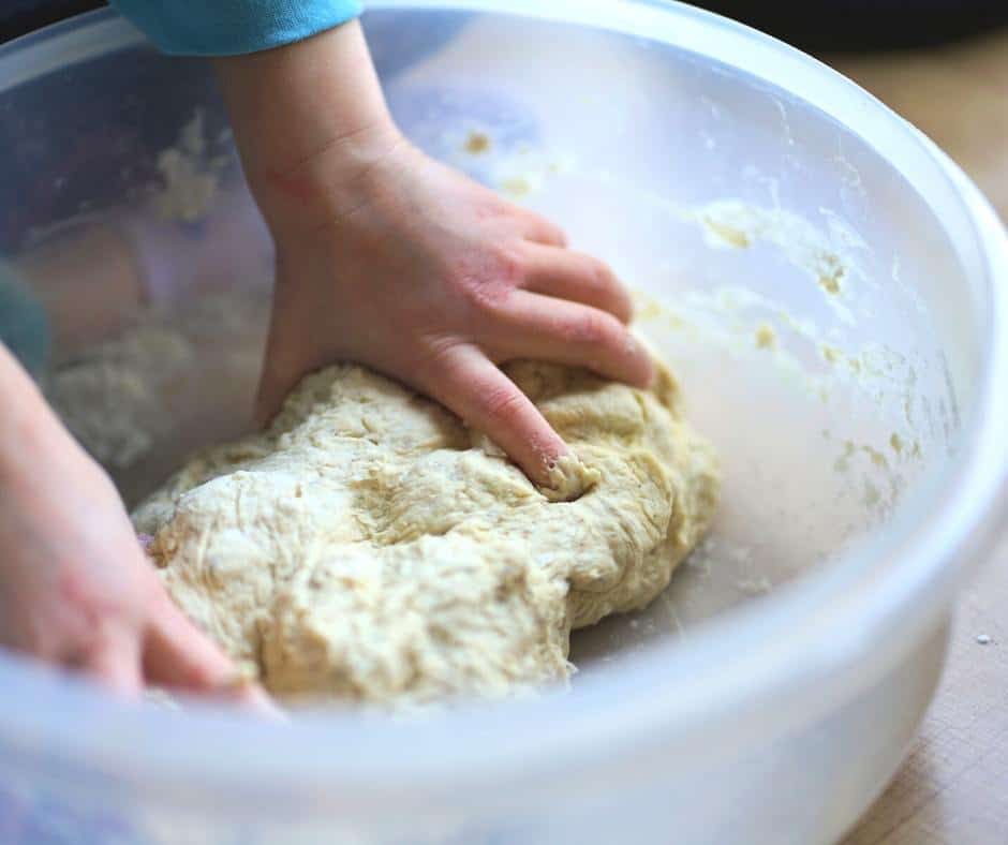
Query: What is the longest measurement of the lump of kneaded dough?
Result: It's about 17.5 cm long.
